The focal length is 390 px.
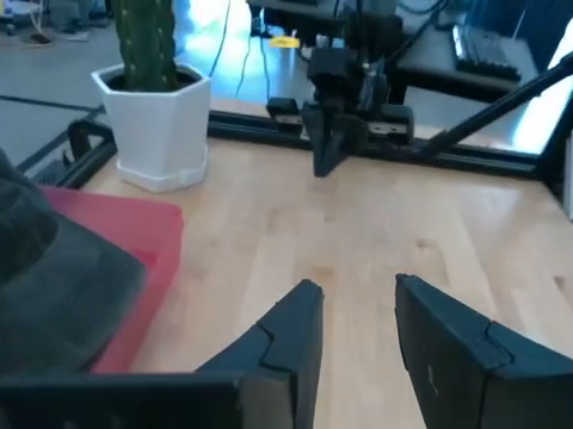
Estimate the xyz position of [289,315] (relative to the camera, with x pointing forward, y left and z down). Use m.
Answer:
(0.078, -0.001, 0.020)

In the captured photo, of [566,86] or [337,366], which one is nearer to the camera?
[337,366]

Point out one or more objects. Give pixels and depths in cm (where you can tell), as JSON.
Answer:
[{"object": "bin", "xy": [155, 232]}, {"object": "cap", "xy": [6, 274], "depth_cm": 27.2}]

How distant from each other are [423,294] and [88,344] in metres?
0.272

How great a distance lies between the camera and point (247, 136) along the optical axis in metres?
0.686

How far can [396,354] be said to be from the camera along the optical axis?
0.366m

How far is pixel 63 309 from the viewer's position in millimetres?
283

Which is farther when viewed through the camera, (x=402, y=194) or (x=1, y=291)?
(x=402, y=194)

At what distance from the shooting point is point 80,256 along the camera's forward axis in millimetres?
310

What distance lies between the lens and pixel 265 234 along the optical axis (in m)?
0.497

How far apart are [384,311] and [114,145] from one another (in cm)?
46.9

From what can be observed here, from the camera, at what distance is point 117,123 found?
49.7 centimetres

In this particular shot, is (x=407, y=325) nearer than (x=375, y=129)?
Yes

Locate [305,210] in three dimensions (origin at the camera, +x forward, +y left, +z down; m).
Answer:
(0.542, -0.027, -0.006)

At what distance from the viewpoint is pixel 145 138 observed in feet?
1.656

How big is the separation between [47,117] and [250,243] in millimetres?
2681

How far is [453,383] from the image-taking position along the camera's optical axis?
67 mm

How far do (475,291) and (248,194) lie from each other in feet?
1.069
